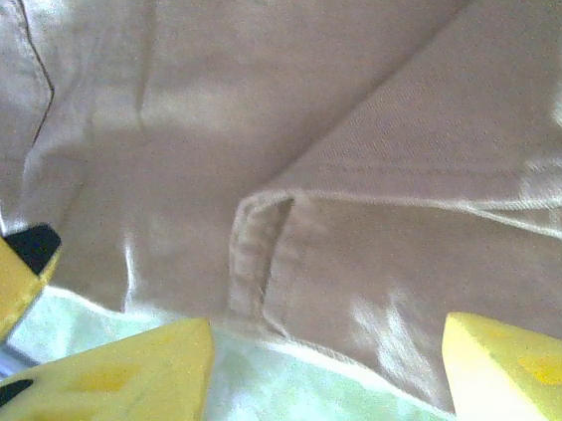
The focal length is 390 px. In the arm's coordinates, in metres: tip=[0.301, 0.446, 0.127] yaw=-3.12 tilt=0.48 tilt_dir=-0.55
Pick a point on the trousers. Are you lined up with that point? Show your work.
Trousers: pixel (328, 152)
Going straight down, the gripper lands at: (414, 219)
Error right in the picture ≈ -0.043 m
Error up in the picture ≈ 0.032 m
Picture right, in the arm's axes = (cos(yaw), sin(yaw)) = (cos(-3.12), sin(-3.12)) = (-1.000, -0.022)
Picture up, in the arm's axes = (-sin(yaw), cos(yaw)) = (0.022, -1.000)
Move = error right · picture right + error up · picture up = -0.043 · (-1.000, -0.022) + 0.032 · (0.022, -1.000) = (0.044, -0.031) m
Goal = tip + move = (0.301, 0.446) + (0.044, -0.031) = (0.345, 0.415) m
Length of the move = √(0.044² + (-0.031)²) = 0.054 m
Lined up (within 0.02 m)? 0.054 ≥ 0.02, so no
